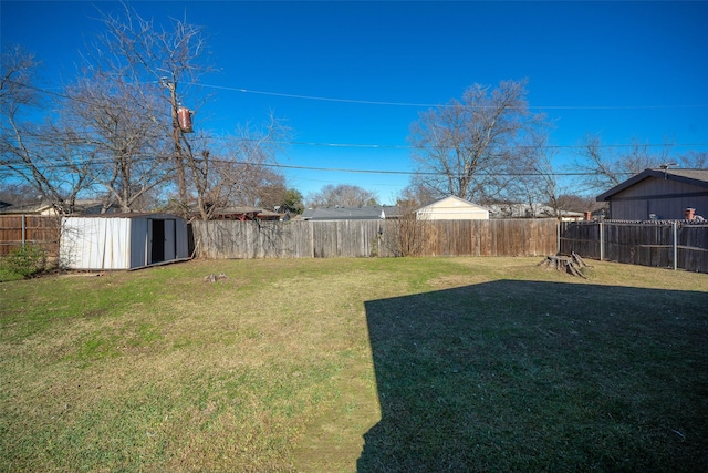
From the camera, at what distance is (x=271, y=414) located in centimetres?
249

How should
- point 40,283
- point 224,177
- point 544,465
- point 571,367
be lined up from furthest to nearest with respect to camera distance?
point 224,177 > point 40,283 > point 571,367 > point 544,465

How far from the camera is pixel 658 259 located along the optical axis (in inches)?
368

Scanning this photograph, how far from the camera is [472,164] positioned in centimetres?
2481

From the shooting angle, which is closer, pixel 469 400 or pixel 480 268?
pixel 469 400

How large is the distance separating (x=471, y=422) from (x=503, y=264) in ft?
31.0

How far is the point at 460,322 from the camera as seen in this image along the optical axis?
4.63m

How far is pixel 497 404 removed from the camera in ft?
8.38

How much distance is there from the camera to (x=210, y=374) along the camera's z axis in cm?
317

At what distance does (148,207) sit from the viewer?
23.0m

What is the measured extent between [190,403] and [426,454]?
192cm

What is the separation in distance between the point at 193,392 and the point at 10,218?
545 inches

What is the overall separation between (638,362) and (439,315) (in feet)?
7.77

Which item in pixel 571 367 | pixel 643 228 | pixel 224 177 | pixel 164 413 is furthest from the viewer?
pixel 224 177

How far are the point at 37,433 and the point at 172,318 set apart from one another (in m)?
2.87

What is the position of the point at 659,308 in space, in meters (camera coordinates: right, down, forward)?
(4.96, 1.17, 5.18)

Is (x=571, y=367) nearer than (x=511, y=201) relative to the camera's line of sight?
Yes

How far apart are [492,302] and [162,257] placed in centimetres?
1150

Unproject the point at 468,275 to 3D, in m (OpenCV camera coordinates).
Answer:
(3.14, 1.06, 8.76)

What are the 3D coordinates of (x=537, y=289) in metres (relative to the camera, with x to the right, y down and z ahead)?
(3.88, 1.13, 6.77)

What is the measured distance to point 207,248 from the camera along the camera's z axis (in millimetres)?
13688

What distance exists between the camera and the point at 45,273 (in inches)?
363

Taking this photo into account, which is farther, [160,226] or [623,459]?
[160,226]
